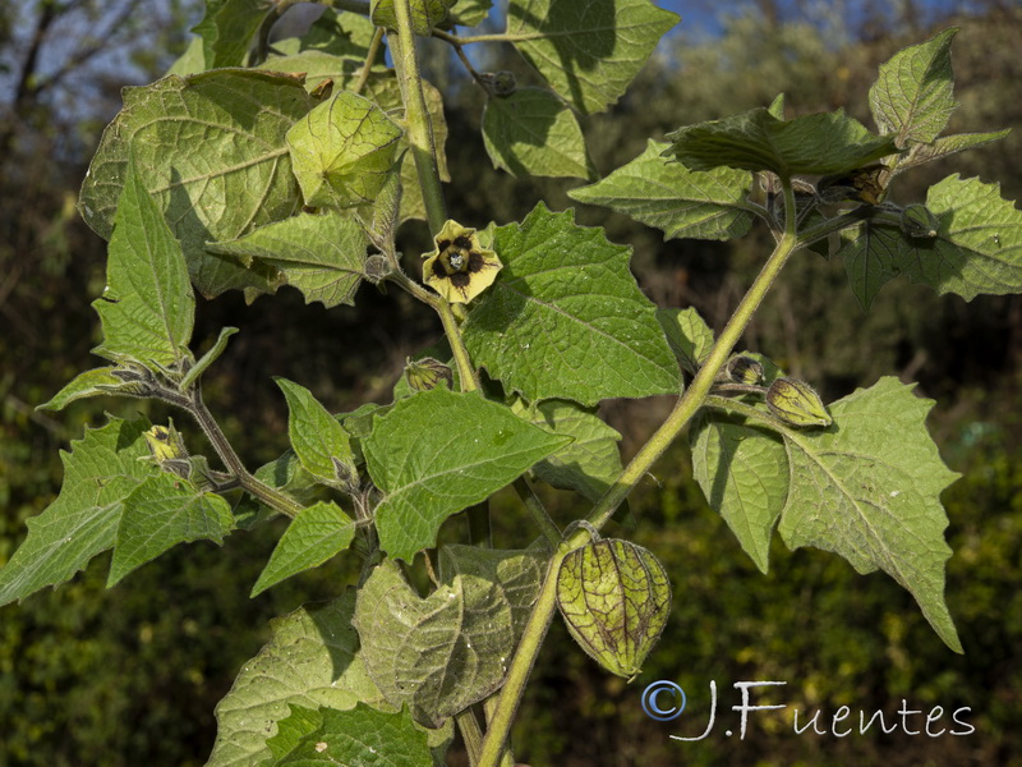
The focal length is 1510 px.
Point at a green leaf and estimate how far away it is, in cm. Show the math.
Position in the image: (874, 492)
Edge pixels: (838, 400), (956, 651)
Size in pixels = √((956 - 838)² + (651 - 400)²) = 277 px
Physical size ≈ 6.9 cm
Distance from the camera = focal length × physical size / size in pixels = 1510 × 6.9 / 277 = 37.6 cm
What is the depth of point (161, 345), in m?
0.355
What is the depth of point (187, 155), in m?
0.389
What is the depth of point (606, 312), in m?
0.356
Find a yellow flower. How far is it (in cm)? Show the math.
Position in the image: (460, 265)
Edge pixels: (446, 223), (472, 298)
Size in pixels = √((472 - 446)² + (298 - 223)²) = 79 px
Physical size ≈ 1.9 cm
Distance from the camera = focal length × physical size / size in pixels = 1510 × 1.9 / 79 = 36.3 cm
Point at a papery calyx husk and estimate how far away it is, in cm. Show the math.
Position in the image: (615, 602)
Edge pixels: (598, 541), (633, 678)
Size in pixels = √((633 - 598)² + (678 - 541)²) = 141 px
Physical size ≈ 3.2 cm
Distance from the camera = focal length × physical size / size in pixels = 1510 × 3.2 / 141 = 34.3 cm
